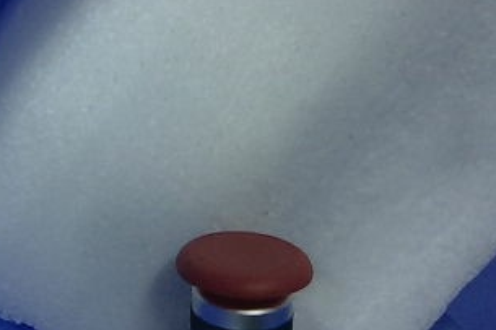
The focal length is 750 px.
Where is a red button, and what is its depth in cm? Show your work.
Pixel: (241, 270)
Opposite edges: (178, 269), (311, 269)
Size in the image = 311 - 178 = 133 px
Actual size ~ 3.7 cm
Depth = focal length * actual size / size in the image = 750 * 3.7 / 133 = 20.9 cm
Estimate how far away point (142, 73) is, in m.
0.224
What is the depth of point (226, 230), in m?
0.236
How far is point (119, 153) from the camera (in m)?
0.229
